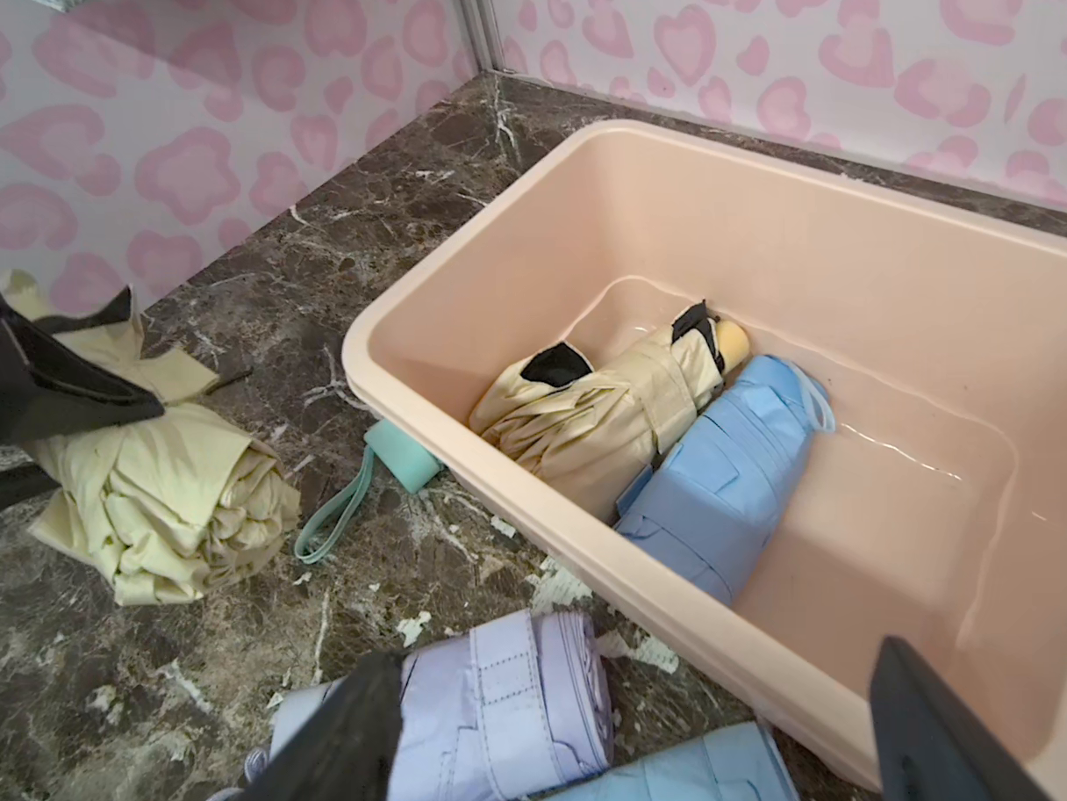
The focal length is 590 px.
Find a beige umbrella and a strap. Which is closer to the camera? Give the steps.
Beige umbrella: pixel (584, 424), depth ≈ 30.2 cm
Strap: pixel (514, 728), depth ≈ 25.8 cm
Depths: 25.8 < 30.2
Answer: strap
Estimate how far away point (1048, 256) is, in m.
0.250
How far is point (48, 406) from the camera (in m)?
0.203
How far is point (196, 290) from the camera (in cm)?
54.9
